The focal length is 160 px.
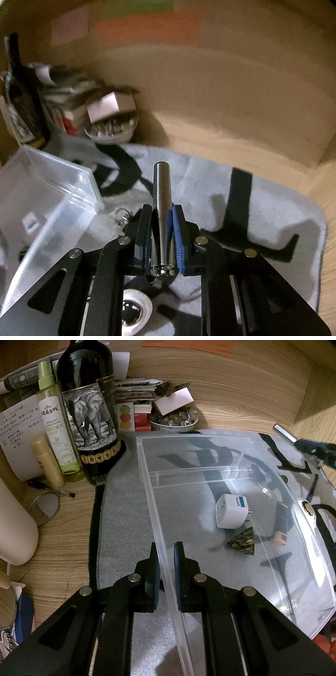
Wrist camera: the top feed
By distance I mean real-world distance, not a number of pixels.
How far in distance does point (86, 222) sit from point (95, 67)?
0.317 m

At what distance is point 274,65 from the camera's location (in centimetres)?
17.6

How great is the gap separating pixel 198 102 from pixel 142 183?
17.7cm

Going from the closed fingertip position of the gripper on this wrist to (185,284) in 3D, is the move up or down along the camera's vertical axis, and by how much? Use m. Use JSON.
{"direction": "down", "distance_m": 0.093}

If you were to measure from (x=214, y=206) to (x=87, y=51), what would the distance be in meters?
0.402

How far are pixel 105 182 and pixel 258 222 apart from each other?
9.77 inches

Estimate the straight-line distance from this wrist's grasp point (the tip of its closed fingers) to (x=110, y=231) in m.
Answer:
0.099

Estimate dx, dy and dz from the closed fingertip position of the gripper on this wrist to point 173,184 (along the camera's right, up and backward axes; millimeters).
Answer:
(13, 13, -120)

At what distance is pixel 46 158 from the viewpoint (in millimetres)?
169

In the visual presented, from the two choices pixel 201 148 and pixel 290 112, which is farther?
pixel 201 148

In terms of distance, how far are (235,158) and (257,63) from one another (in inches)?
7.93

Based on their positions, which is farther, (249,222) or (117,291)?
(249,222)

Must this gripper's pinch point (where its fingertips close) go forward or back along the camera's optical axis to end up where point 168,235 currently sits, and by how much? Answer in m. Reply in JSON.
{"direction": "back", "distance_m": 0.024}

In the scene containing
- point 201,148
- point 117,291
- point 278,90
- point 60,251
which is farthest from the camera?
point 201,148

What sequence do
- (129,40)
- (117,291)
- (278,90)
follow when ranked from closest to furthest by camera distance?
1. (117,291)
2. (278,90)
3. (129,40)

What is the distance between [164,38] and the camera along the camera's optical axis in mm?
209

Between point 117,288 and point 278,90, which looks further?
point 278,90

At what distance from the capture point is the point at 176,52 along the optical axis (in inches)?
8.79

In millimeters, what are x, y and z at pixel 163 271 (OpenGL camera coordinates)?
(-2, -68, -89)

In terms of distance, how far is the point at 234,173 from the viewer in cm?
26.8

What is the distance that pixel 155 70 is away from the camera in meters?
0.257

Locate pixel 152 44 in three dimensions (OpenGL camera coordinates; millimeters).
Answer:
(-24, 221, -222)

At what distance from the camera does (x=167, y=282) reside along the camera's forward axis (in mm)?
147

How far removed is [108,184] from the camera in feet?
0.778

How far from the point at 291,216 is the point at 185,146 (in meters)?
0.260

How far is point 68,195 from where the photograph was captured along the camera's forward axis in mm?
209

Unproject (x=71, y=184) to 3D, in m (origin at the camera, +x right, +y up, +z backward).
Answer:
(-0.134, -0.023, -0.194)
